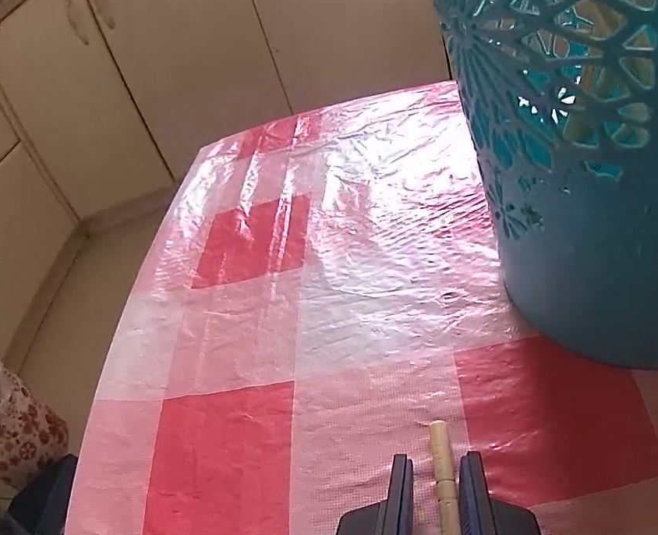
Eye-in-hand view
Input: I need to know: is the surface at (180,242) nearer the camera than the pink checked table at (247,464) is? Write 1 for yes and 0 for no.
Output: 0
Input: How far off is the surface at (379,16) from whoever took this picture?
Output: It's roughly 93.1 centimetres from the lens.
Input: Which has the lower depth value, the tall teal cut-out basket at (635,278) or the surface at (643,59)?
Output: The surface at (643,59).
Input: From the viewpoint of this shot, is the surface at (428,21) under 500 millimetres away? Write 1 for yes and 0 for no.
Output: 0
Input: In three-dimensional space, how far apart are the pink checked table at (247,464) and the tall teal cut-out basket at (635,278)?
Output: My estimate is 12.4 centimetres.
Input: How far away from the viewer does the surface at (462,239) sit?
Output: Looks like 18.7 centimetres.
